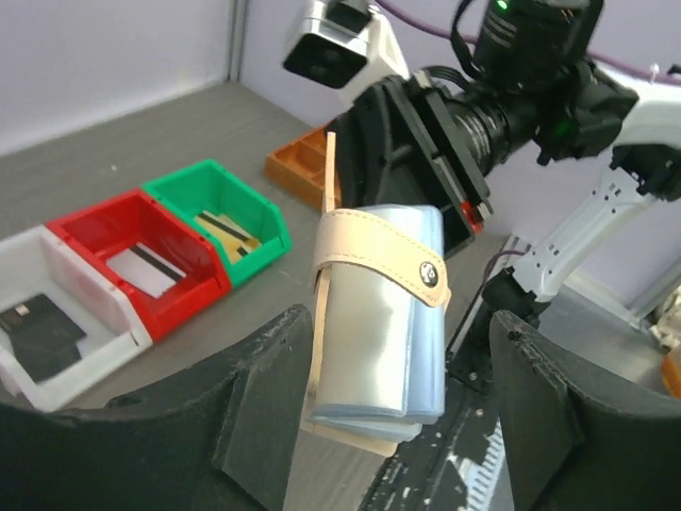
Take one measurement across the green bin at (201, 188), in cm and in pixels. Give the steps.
Real size ~ 18.6 cm
Edges: (183, 169), (270, 263)
Apparent size = sqrt((270 - 183)**2 + (263 - 169)**2) = 128 px
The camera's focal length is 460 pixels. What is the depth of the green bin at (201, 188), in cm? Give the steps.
Depth = focal length * real size / apparent size = 460 * 18.6 / 128 = 66.8 cm
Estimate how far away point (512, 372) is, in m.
0.113
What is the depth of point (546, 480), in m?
0.088
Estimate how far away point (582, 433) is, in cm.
7.0
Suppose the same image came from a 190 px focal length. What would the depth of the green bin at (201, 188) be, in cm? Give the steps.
Depth = focal length * real size / apparent size = 190 * 18.6 / 128 = 27.6 cm
